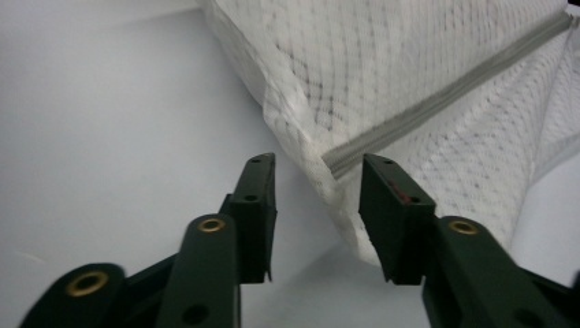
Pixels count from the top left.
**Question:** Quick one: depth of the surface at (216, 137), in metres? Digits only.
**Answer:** 0.176

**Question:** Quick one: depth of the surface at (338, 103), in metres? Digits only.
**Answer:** 0.170

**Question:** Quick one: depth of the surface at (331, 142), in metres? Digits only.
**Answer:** 0.163

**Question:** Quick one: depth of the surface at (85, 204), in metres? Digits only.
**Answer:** 0.143

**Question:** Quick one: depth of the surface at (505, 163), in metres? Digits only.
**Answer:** 0.178

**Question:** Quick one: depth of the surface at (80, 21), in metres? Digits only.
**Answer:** 0.254

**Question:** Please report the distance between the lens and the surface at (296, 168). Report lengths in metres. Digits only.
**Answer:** 0.165

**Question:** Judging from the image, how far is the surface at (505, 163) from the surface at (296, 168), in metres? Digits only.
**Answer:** 0.127

